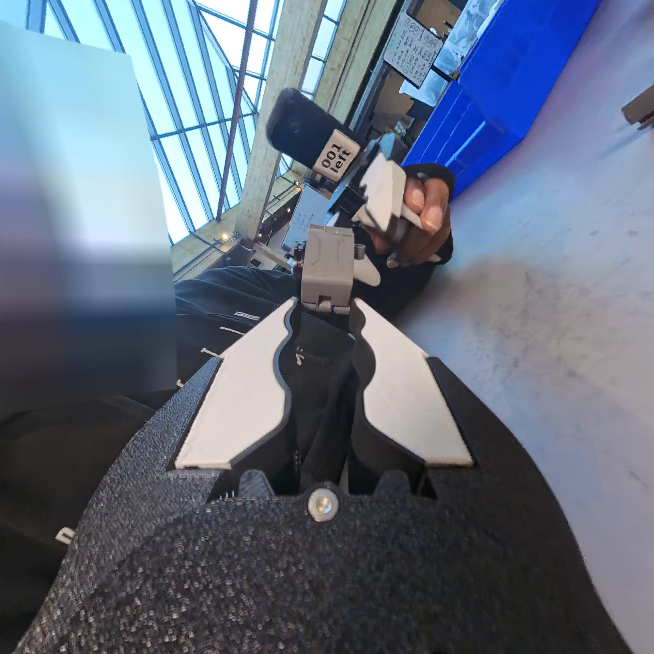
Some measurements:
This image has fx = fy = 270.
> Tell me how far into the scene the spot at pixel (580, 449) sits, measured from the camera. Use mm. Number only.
103
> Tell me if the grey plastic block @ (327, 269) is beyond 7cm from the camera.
Yes
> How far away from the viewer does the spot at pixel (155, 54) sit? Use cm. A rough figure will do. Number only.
406
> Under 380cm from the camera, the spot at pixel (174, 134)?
No
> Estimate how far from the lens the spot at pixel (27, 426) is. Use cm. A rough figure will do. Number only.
22
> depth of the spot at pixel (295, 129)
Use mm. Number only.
235
